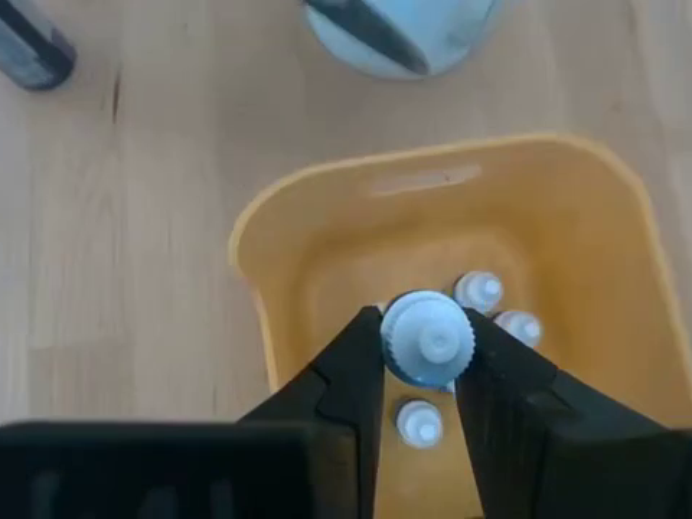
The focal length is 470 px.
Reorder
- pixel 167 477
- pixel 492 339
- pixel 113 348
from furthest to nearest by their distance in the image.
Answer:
pixel 113 348 > pixel 492 339 > pixel 167 477

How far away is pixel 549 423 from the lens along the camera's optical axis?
6.0 cm

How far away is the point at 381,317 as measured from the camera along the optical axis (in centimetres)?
9.9

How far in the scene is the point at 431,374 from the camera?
83mm

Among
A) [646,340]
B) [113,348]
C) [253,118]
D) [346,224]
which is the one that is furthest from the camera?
[253,118]

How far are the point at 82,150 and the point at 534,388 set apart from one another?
0.814 ft

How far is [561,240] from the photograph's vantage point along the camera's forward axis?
0.200 meters

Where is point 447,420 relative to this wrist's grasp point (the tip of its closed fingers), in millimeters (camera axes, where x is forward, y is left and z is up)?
(105, -30, -56)

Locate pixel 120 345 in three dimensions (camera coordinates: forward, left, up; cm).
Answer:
(22.3, 10.5, -4.0)

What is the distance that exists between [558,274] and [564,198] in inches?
1.68

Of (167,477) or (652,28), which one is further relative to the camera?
(652,28)

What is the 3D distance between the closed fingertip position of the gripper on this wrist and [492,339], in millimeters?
24

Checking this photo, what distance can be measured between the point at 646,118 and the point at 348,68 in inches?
6.53

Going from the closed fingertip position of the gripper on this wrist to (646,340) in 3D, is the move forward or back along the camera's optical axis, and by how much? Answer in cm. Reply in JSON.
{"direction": "forward", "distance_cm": 4.9}

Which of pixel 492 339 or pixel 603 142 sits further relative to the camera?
pixel 603 142

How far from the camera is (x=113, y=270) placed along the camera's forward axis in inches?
9.06

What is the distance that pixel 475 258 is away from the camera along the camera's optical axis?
227 millimetres

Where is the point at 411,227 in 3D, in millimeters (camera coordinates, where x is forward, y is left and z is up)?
(219, -31, 15)

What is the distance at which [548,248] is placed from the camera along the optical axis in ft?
0.692

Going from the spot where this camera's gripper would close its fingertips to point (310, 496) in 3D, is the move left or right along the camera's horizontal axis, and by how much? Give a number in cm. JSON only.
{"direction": "left", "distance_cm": 2.0}

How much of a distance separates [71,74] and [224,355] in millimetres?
168

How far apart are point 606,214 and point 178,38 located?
23.0 centimetres

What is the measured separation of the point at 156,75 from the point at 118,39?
0.030 m

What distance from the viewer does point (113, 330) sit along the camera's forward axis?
22.4cm

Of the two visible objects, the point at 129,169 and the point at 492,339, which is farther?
the point at 129,169

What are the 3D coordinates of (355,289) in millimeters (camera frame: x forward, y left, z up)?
(225, -5, -14)

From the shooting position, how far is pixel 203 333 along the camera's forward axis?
22.4cm
